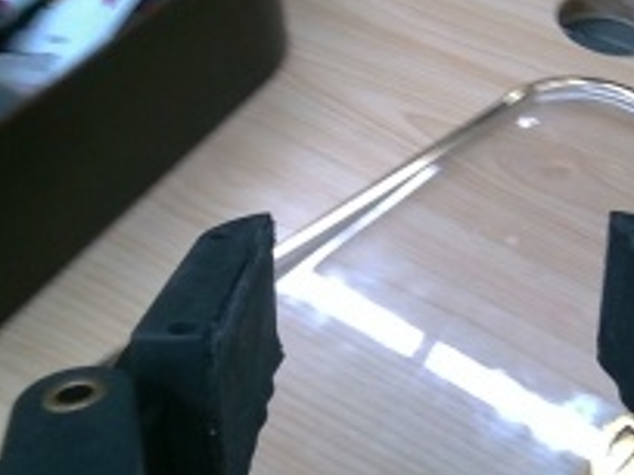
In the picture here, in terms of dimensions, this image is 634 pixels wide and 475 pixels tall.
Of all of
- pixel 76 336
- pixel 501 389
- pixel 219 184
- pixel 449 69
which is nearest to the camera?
pixel 501 389

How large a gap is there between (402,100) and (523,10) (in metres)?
0.081

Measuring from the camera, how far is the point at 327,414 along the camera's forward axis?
0.644ft

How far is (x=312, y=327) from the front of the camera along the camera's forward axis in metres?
0.213

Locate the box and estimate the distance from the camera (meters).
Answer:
(35,184), 0.206 meters

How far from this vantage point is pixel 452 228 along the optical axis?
23.0 centimetres

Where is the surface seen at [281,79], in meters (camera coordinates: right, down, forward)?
(-0.014, -0.066, 0.281)

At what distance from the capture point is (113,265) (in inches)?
9.19

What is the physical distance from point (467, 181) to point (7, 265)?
0.152 metres

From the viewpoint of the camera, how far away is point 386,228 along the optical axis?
0.232 metres

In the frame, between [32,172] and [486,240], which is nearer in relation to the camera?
[32,172]

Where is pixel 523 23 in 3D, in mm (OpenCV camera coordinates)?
(92, -96, 291)

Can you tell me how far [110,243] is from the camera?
0.239m

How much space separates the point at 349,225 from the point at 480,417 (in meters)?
0.079

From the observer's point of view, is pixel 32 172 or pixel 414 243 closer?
pixel 32 172

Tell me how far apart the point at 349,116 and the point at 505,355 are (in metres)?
0.114

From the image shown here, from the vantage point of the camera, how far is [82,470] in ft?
0.192

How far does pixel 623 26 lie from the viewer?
0.967 ft

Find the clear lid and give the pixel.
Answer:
(595, 175)
